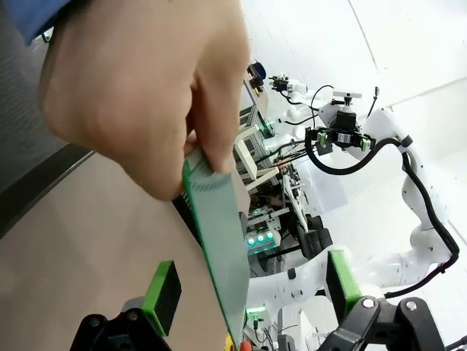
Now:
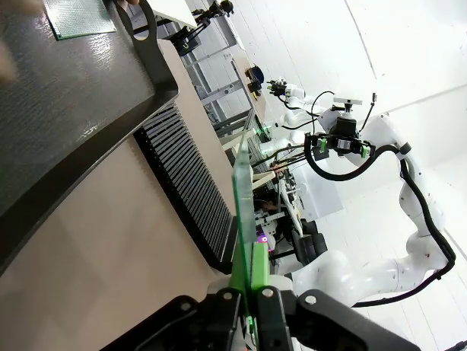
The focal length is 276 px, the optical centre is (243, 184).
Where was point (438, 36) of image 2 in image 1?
[440, 29]
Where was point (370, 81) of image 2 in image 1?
[373, 75]
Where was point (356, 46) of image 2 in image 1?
[358, 40]
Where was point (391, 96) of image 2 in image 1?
[394, 89]
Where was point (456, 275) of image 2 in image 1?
[463, 269]
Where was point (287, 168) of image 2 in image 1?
[290, 164]
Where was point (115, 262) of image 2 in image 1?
[114, 258]
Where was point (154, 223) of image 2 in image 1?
[153, 219]
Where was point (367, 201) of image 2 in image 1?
[372, 195]
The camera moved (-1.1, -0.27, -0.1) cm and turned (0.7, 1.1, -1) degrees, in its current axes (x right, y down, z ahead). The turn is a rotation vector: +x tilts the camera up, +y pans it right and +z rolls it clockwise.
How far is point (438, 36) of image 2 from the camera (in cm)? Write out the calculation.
In image 1: (440, 29)
Lens distortion: too large to triangulate
Depth ≈ 321.4 cm
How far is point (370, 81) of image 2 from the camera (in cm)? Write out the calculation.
In image 1: (373, 75)
Lens distortion: too large to triangulate
Depth ≈ 375.4 cm
